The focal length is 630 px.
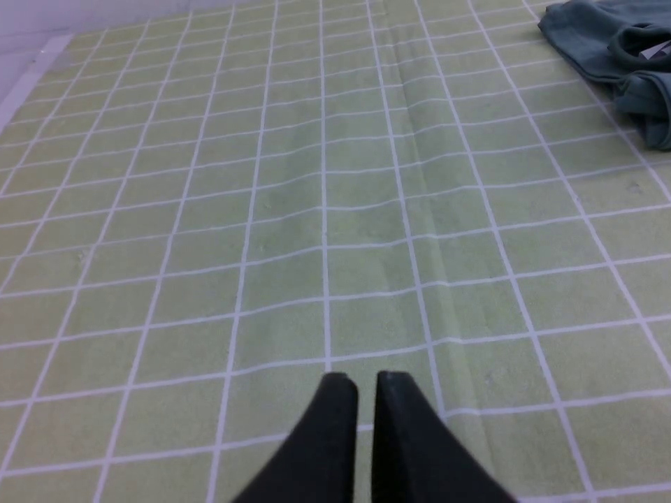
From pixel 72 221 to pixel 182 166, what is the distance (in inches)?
3.24

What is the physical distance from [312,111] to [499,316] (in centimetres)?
25.5

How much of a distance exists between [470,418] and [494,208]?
14.2 cm

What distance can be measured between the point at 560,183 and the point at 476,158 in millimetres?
57

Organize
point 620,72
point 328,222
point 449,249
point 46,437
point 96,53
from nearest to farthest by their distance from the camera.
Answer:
1. point 46,437
2. point 449,249
3. point 328,222
4. point 620,72
5. point 96,53

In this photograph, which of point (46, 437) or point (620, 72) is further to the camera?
point (620, 72)

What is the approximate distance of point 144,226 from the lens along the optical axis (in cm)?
40.1

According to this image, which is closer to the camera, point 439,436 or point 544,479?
point 439,436

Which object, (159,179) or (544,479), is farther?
(159,179)

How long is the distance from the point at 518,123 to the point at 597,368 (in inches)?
8.25

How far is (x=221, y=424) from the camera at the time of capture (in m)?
0.273

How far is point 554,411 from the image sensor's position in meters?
0.250

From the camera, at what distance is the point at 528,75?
0.472 metres

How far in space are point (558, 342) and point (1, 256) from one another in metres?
0.330

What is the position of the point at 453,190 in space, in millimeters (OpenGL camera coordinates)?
(70, 36, -373)

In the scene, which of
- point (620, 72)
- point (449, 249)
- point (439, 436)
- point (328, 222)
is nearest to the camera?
point (439, 436)

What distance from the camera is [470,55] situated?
1.692ft

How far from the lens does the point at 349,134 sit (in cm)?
44.6

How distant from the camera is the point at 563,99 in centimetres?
43.6

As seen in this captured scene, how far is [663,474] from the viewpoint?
0.223 meters

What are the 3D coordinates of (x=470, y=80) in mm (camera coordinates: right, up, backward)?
(103, 130, -481)

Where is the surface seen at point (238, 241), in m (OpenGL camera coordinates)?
(-0.057, 0.006, -0.372)

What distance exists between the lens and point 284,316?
0.316 m
